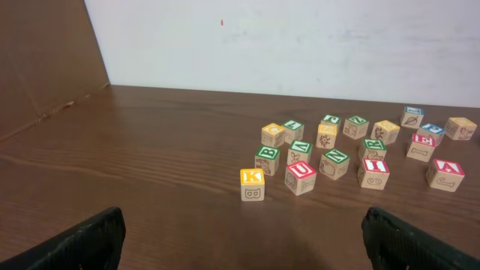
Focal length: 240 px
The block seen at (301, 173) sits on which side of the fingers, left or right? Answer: Right.
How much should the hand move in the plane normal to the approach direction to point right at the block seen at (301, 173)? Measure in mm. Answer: It's 78 mm right and 113 mm down.
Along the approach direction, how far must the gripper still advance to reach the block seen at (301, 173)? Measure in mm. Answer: 194 mm along the approach axis.
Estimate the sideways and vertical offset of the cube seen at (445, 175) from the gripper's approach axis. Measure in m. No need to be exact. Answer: It's 0.27 m right and 0.11 m down in the gripper's frame.
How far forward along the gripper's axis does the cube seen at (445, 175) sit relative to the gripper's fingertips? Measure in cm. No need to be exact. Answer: 19 cm from the fingertips.
